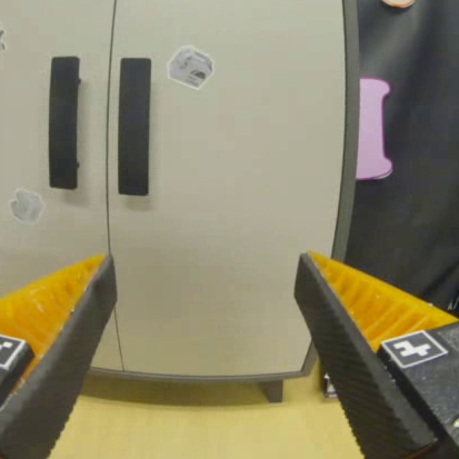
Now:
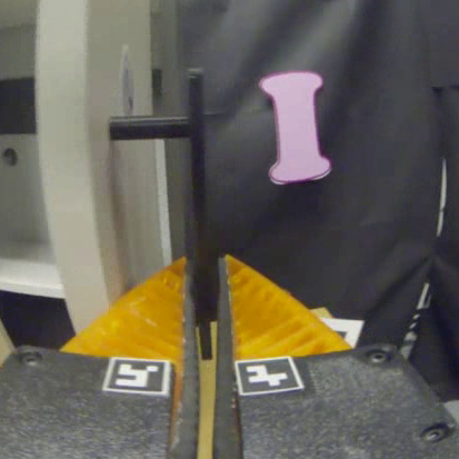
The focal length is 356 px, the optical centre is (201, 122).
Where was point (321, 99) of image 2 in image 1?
[387, 105]
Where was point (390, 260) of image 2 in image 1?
[430, 260]
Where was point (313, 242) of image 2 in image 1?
[368, 240]
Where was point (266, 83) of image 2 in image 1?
hidden
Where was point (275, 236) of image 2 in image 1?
hidden
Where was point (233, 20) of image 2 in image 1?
hidden
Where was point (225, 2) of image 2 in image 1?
hidden
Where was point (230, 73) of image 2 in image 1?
hidden
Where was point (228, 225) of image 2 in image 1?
hidden
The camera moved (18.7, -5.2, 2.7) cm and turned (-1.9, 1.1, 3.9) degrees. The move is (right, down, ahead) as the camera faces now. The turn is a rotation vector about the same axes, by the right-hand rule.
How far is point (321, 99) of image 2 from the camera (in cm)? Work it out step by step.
Same point in image 1: (387, 105)
Lens distortion: too large to triangulate
Depth ≈ 88.3 cm
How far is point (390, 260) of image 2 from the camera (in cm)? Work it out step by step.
Same point in image 1: (430, 260)
Lens distortion: too large to triangulate
Depth ≈ 93.2 cm
